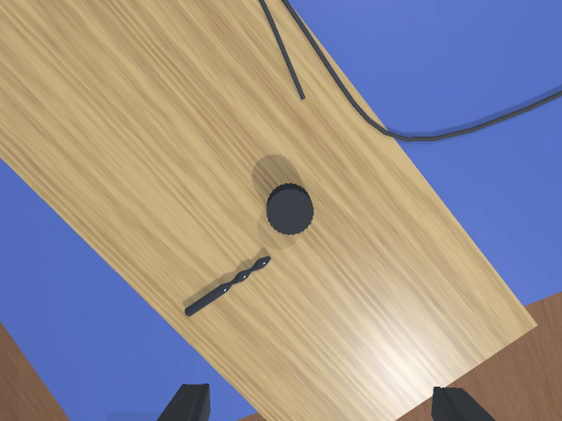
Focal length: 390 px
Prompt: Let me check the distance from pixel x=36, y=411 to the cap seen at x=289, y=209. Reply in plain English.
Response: Roughly 1624 mm in a straight line.

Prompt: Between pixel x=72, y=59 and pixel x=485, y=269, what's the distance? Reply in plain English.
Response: About 414 mm apart.

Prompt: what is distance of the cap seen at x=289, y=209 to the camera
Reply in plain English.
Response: 328 mm or so.

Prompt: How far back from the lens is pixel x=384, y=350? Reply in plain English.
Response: About 394 mm.

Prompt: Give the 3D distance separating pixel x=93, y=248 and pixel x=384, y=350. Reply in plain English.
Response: My estimate is 300 mm.

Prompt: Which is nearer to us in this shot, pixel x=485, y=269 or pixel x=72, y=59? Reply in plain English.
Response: Pretty sure it's pixel x=72, y=59.

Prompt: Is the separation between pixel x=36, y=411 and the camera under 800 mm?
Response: no

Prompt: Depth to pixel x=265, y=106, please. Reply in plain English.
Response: Close to 335 mm.

